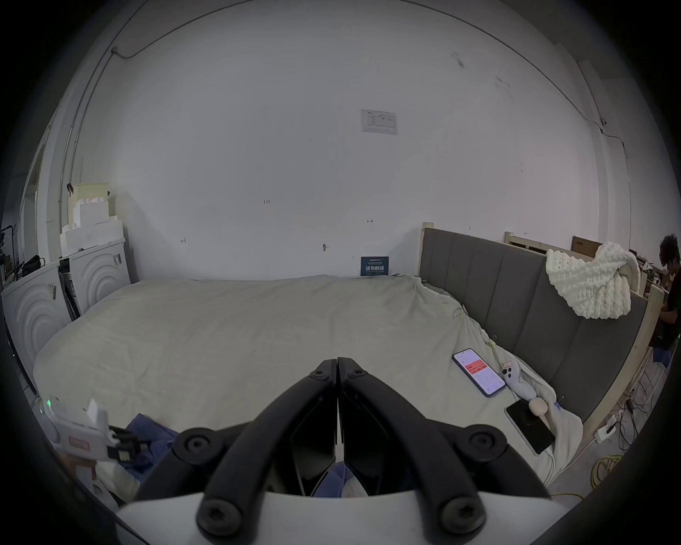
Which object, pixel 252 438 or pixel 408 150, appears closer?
pixel 252 438

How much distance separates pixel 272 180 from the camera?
3.451 ft

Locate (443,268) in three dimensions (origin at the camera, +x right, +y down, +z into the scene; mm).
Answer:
(484, -21, 876)

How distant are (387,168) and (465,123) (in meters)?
0.755

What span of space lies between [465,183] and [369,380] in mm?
1498

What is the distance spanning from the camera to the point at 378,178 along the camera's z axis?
3.593 feet

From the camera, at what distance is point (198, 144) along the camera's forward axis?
3.015 feet

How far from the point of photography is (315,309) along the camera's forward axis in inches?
30.64

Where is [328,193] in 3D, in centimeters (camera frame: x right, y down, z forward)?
(-7.3, -45.9, 110.3)

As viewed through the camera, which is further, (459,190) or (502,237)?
(502,237)

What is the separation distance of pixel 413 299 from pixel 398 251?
479mm

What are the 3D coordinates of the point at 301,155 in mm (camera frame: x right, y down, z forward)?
(-227, -681, 1023)

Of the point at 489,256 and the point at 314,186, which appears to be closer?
the point at 489,256

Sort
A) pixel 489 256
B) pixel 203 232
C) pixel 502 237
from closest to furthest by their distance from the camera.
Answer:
1. pixel 489 256
2. pixel 203 232
3. pixel 502 237

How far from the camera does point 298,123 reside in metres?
0.961

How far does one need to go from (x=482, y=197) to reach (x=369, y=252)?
95.3 cm

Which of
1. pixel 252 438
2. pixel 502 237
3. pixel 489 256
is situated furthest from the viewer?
pixel 502 237

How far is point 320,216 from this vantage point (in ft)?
3.727

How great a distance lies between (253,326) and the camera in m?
0.637

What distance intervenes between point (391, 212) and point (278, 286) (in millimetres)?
779

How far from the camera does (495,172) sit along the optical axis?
1.106 meters

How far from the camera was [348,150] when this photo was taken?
40.78 inches

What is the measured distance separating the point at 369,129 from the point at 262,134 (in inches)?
25.10
